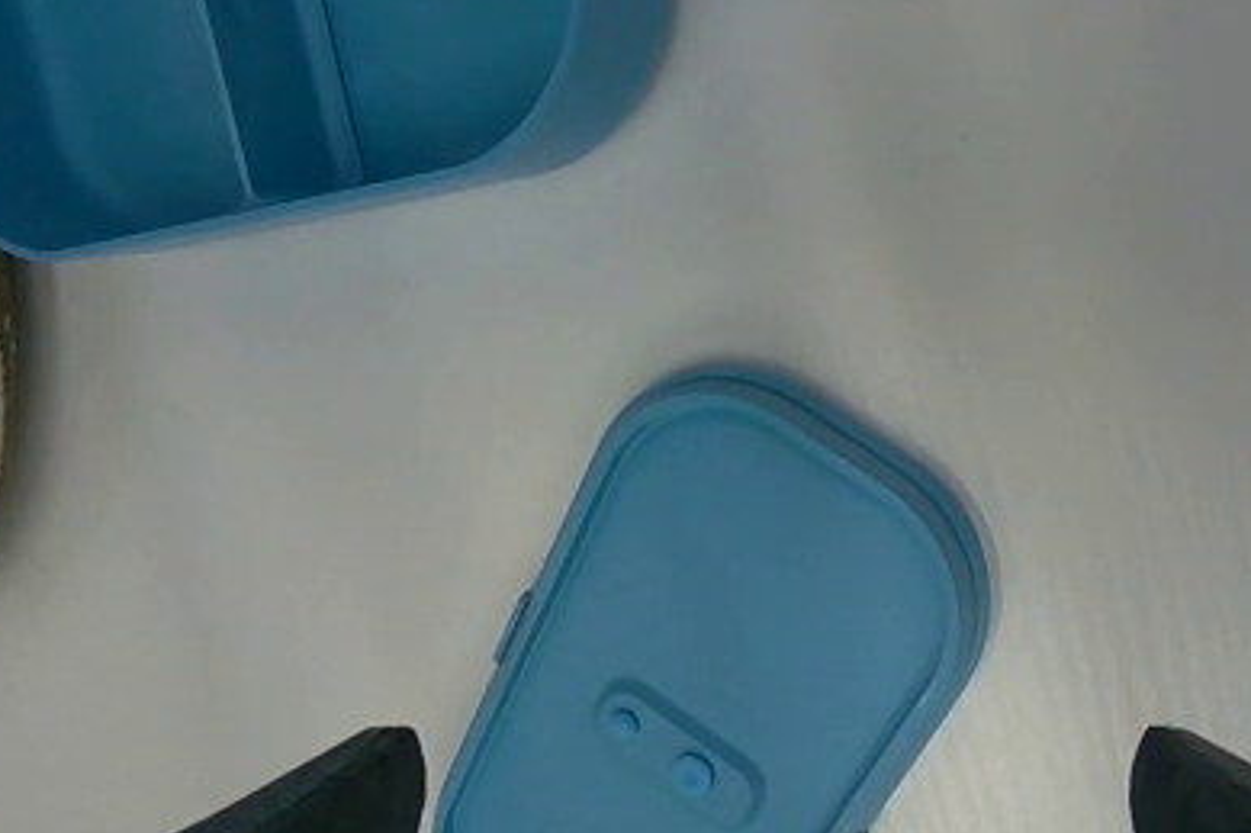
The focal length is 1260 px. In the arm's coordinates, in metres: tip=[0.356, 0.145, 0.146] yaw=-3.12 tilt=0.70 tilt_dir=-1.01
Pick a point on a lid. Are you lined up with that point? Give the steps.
Lid: pixel (744, 641)
Going straight down, the gripper lands at: (1032, 521)
Offset right in the picture: about -0.065 m
Offset up in the picture: about -0.033 m
Picture right, in the arm's axes = (cos(yaw), sin(yaw)) = (cos(-3.12), sin(-3.12)) = (-1.000, -0.022)
Picture up, in the arm's axes = (-sin(yaw), cos(yaw)) = (0.022, -1.000)
Move = offset right * picture right + offset up * picture up = -0.065 * (-1.000, -0.022) + (-0.033) * (0.022, -1.000) = (0.064, 0.034) m
Target = tip + move = (0.356, 0.145) + (0.064, 0.034) = (0.420, 0.179) m
Distance to move = sqrt(0.064^2 + 0.034^2) = 0.072 m
Lined up (within 0.02 m)? 0.072 >= 0.02, so no
